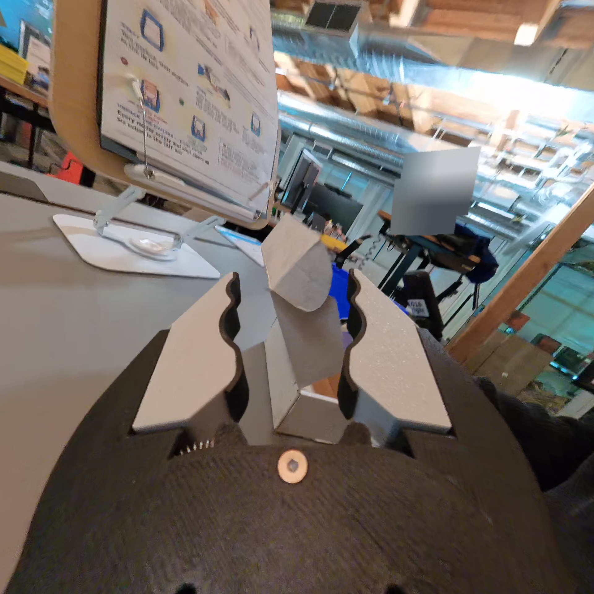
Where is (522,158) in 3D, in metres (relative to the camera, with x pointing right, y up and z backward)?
(3.074, 1.895, -3.404)

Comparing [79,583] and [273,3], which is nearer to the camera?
[79,583]

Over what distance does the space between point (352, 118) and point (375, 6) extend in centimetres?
183.9

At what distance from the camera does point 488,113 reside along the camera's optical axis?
345.9cm

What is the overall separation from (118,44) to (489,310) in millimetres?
3093

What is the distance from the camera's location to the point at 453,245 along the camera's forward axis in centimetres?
161.1

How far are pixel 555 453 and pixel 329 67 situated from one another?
599.4 centimetres

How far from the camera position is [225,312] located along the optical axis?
0.325ft

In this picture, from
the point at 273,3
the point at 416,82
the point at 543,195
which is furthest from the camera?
the point at 273,3

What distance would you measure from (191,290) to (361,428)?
0.383 meters

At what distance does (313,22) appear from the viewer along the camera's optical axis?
266.3 centimetres

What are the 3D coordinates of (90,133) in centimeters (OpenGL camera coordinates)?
(-20.2, 16.0, -24.3)

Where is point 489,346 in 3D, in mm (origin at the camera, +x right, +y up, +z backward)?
(2932, -757, -3800)

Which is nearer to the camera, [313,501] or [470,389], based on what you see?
[313,501]

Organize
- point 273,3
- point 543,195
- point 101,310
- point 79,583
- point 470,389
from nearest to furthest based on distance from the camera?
point 79,583, point 470,389, point 101,310, point 543,195, point 273,3

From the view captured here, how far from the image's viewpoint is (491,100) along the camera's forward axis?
89.77 inches

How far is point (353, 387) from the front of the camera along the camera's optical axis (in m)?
0.071

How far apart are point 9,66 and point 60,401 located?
5.859 ft

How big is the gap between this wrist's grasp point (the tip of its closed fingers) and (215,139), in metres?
0.319

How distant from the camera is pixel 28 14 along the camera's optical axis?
4070 millimetres

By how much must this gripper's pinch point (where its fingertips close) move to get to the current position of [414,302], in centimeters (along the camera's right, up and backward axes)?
(20.4, -2.4, -28.2)

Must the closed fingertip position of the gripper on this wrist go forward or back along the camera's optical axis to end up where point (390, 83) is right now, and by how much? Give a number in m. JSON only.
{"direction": "forward", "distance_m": 3.908}

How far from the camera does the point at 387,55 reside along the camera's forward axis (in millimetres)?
2457

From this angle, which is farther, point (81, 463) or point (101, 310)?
point (101, 310)

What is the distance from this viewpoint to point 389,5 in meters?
2.533

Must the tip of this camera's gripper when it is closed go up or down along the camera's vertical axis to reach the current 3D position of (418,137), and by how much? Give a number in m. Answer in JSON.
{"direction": "up", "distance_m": 2.771}

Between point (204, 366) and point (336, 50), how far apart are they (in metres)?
3.828
